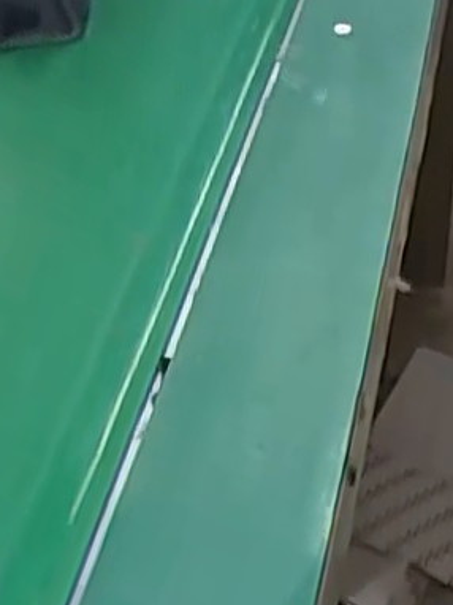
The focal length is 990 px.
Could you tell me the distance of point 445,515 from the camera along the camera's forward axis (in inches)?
41.48

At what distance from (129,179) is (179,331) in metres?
0.076

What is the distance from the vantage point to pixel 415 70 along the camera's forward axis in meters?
0.357

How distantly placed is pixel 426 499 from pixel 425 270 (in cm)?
29.9

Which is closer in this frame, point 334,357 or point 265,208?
point 334,357

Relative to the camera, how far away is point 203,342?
0.275 metres

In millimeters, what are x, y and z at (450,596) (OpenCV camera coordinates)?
(226, 297, 969)

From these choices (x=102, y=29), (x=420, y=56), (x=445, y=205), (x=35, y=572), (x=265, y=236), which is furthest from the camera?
(x=445, y=205)

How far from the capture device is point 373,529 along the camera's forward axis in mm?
1039

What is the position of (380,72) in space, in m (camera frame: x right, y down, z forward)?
(0.055, -0.082, 0.354)

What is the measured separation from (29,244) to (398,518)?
31.63 inches

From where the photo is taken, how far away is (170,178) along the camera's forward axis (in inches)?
12.95

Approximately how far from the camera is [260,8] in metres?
0.387

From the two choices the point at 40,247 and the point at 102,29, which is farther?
the point at 102,29

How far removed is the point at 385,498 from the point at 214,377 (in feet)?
2.774

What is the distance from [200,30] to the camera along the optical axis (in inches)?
15.26

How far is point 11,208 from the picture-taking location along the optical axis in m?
0.335

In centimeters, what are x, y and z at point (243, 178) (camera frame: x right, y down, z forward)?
(0.6, -3.9, 31.7)

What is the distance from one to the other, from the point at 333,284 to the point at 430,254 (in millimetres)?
953

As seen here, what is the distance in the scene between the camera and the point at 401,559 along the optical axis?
1.011 m

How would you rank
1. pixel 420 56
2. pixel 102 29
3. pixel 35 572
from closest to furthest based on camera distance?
pixel 35 572 < pixel 420 56 < pixel 102 29

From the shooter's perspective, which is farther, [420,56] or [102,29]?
[102,29]

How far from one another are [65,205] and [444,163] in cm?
81.2
